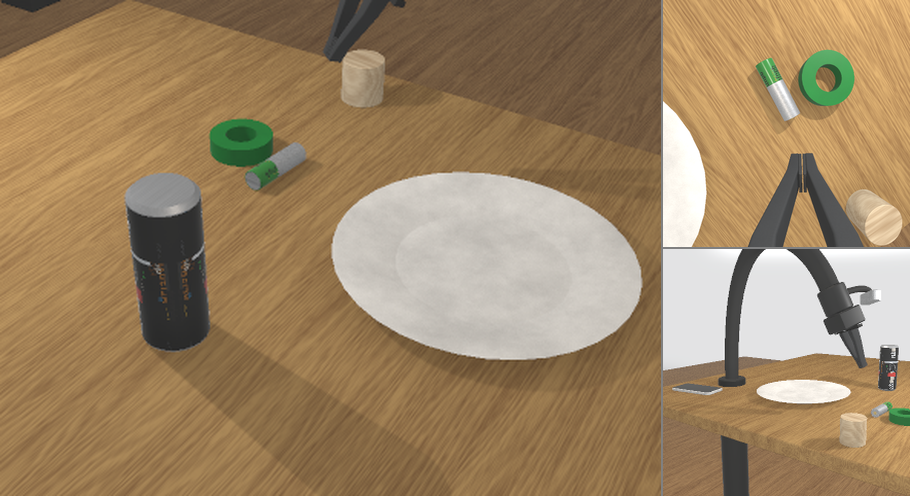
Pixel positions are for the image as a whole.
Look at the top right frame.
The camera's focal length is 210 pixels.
**Question:** Please tell me the depth of the spot at [682, 89] as seen from the camera. (Unit: mm) Leave out the unit.
**Answer:** 233

**Question:** Please tell me the depth of the cylinder @ [874, 217] as seen from the camera. (Unit: mm) Leave out the unit.
**Answer:** 226

**Question:** how far apart the cylinder @ [874, 217] and the battery @ [778, 89]
(Unit: mm) Leave out the unit.
**Answer:** 177

**Question:** i need the depth for the battery @ [778, 89]
(Unit: mm) Leave out the unit.
**Answer:** 229

**Question:** Please give distance of the spot at [705, 215] from the spot at [884, 117]. (Unit: mm) Leave out the unit.
**Answer:** 255

**Question:** which of the spot at [896, 221] and the spot at [884, 117] does the camera see from farther away
**Answer:** spot at [884, 117]

**Question:** What's the depth to the spot at [705, 215] in mm? Leave out the unit.
**Answer:** 245

**Question:** I want to know how far the spot at [778, 106] is from the camera. (Unit: mm) Leave out the unit.
**Answer:** 236

